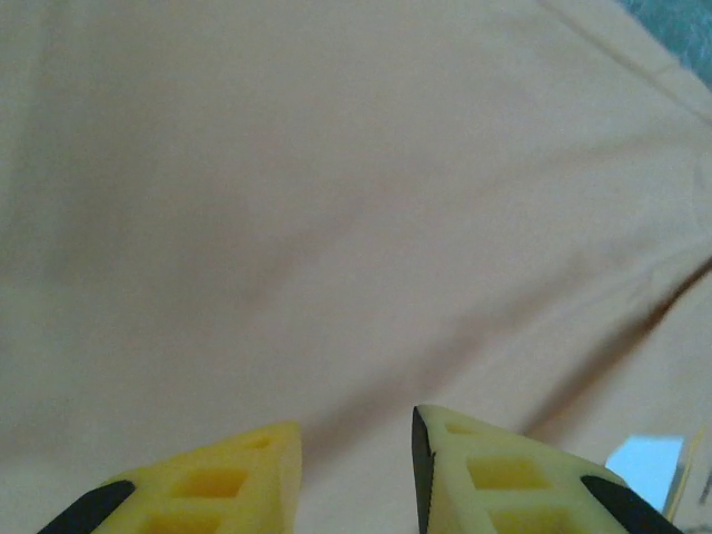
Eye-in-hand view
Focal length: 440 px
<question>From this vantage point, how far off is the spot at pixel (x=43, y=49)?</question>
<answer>10.3 cm</answer>
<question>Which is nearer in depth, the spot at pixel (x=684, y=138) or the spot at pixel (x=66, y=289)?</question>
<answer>the spot at pixel (x=66, y=289)</answer>
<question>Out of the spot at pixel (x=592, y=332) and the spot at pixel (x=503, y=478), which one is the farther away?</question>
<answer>the spot at pixel (x=592, y=332)</answer>
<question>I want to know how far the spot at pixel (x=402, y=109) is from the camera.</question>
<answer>14.0 cm</answer>
